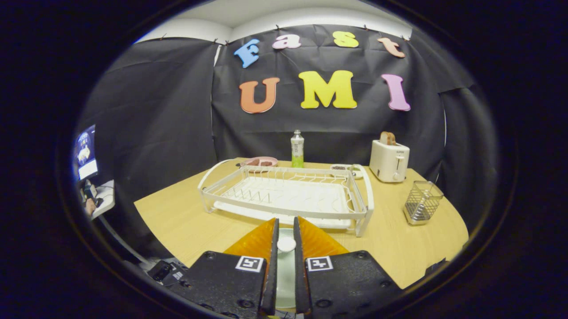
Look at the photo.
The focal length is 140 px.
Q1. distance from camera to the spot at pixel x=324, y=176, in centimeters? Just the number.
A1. 55.9

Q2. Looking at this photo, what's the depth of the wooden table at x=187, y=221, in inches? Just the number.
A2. 10.3

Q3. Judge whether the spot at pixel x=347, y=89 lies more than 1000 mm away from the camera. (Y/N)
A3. N.

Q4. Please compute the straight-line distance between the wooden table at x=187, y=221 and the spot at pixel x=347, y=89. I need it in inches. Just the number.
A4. 40.7

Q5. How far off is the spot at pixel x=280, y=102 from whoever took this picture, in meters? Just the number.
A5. 0.853

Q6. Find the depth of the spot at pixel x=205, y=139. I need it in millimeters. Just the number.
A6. 934

